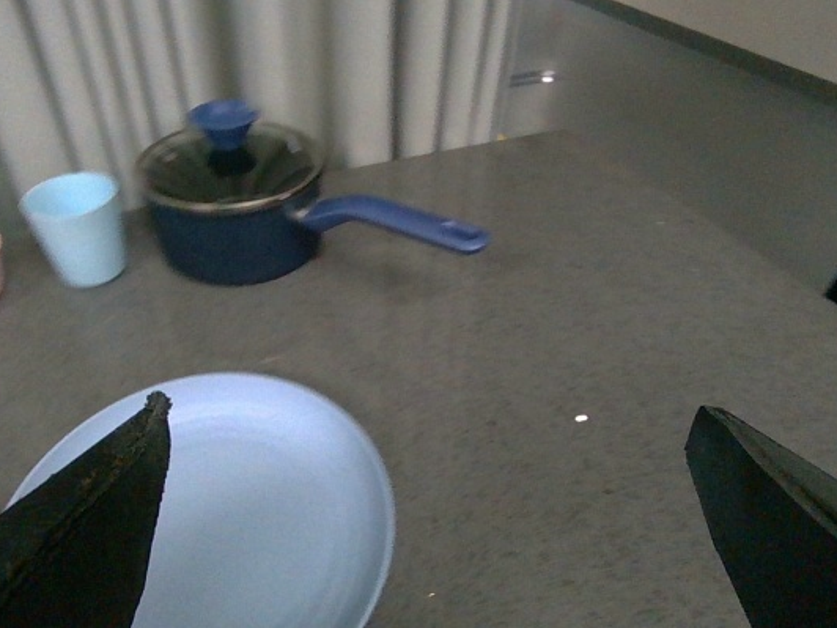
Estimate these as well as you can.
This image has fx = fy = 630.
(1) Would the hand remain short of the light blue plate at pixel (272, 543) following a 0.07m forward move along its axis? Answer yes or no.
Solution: Yes.
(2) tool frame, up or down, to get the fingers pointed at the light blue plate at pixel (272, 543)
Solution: Down.
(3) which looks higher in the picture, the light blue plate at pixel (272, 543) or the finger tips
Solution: The finger tips.
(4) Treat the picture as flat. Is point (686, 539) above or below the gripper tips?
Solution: Below.
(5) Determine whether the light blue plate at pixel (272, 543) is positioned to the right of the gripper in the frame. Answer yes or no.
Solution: No.
